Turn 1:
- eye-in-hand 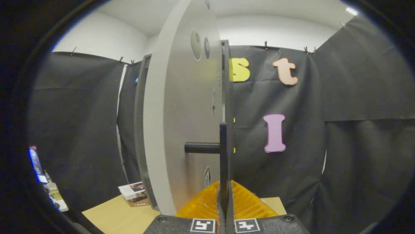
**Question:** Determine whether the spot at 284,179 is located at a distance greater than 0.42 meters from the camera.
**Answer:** Yes.

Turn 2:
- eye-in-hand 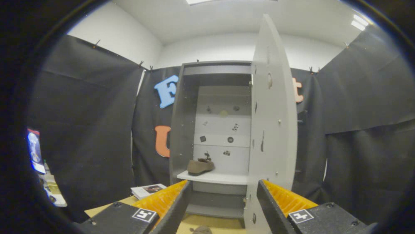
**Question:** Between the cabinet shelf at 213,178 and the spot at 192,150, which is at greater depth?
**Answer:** spot at 192,150

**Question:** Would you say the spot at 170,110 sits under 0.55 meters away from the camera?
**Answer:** No.

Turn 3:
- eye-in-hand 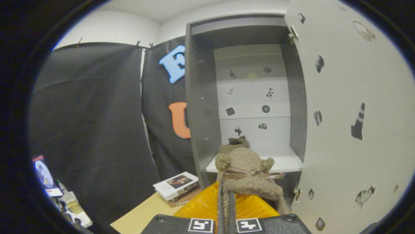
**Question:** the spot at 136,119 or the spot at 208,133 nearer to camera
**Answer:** spot at 208,133

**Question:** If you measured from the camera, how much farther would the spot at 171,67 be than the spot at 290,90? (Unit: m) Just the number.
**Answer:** 0.466

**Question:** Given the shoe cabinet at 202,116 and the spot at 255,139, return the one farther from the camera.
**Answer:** spot at 255,139

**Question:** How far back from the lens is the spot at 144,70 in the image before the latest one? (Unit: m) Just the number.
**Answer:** 1.346

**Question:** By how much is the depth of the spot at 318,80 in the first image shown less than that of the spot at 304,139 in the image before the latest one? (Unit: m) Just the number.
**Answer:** 0.128

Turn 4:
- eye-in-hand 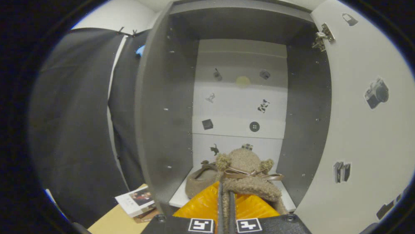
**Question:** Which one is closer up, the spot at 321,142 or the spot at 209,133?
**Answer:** spot at 321,142

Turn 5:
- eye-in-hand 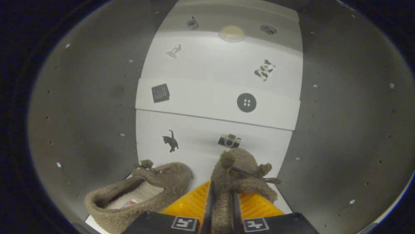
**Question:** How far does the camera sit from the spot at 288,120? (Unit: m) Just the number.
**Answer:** 0.233

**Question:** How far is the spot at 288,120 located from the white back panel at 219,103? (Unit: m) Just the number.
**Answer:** 0.144

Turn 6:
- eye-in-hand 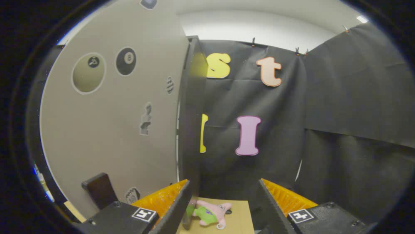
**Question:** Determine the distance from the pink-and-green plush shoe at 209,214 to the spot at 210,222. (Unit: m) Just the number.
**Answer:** 0.057

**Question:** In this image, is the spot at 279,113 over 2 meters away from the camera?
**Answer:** No.

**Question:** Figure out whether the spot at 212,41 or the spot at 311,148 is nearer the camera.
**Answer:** spot at 311,148

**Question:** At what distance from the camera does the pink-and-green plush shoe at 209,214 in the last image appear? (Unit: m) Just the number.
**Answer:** 0.526

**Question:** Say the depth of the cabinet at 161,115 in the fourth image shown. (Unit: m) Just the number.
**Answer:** 0.284

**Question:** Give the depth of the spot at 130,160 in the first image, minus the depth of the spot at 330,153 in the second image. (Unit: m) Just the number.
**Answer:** 0.352

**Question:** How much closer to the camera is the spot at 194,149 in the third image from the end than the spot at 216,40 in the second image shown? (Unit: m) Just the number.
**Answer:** 1.095

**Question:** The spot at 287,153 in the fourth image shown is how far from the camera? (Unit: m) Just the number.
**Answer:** 0.375

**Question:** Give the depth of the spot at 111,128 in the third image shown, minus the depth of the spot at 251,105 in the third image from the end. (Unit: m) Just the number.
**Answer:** 0.355

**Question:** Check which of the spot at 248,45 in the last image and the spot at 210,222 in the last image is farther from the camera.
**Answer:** spot at 248,45 in the last image

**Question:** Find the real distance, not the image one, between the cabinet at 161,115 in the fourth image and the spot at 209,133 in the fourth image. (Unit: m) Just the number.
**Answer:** 0.242

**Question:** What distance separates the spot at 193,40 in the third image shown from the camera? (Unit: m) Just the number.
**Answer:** 0.427

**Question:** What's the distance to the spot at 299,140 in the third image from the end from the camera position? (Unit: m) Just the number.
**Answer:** 0.304

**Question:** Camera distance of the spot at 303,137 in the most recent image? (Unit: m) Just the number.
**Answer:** 0.723

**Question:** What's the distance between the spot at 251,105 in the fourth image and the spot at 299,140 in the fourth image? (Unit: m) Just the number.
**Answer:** 0.218

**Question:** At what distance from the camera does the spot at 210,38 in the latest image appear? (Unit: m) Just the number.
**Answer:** 0.882

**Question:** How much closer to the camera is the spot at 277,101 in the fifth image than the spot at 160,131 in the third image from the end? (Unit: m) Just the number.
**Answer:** 0.048

